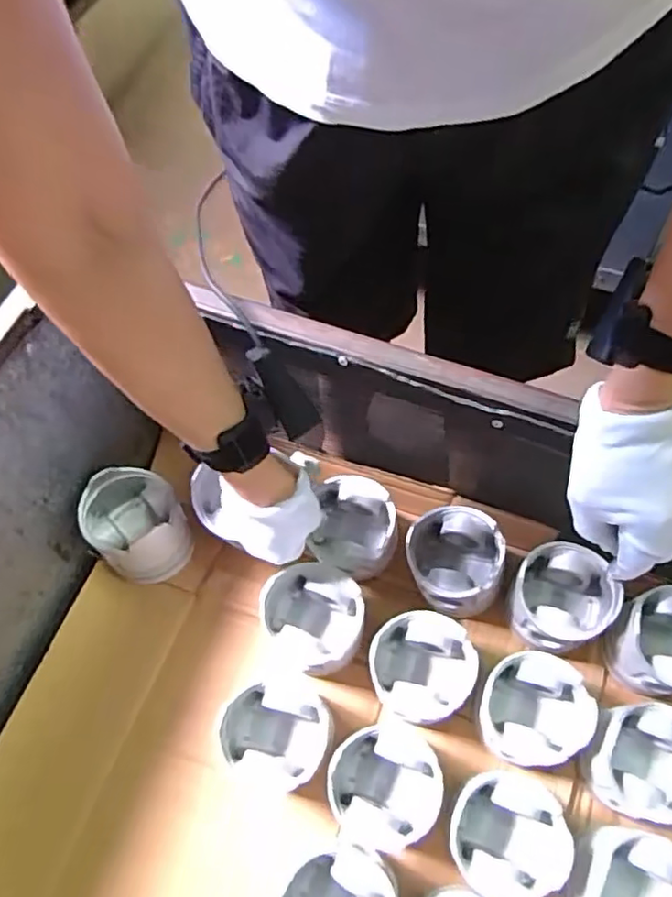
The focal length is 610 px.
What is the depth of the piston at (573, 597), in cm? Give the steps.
Edge pixels: (509, 597), (624, 597)
Real size ≈ 11.2 cm
Size in pixels = 624 - 509 = 115 px
Depth = focal length · real size / size in pixels = 610 · 11.2 / 115 = 59.4 cm
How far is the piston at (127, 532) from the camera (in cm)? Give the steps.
Edge pixels: (136, 467), (136, 583)
Real size ≈ 11.9 cm
Size in pixels = 583 - 467 = 116 px
Depth = focal length · real size / size in pixels = 610 · 11.9 / 116 = 62.6 cm
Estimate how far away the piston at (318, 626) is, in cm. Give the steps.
Edge pixels: (312, 562), (312, 675)
Real size ≈ 10.9 cm
Size in pixels = 675 - 562 = 113 px
Depth = focal length · real size / size in pixels = 610 · 10.9 / 113 = 58.8 cm
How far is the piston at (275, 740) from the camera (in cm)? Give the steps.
Edge pixels: (276, 674), (276, 792)
Real size ≈ 10.7 cm
Size in pixels = 792 - 674 = 118 px
Depth = focal length · real size / size in pixels = 610 · 10.7 / 118 = 55.3 cm
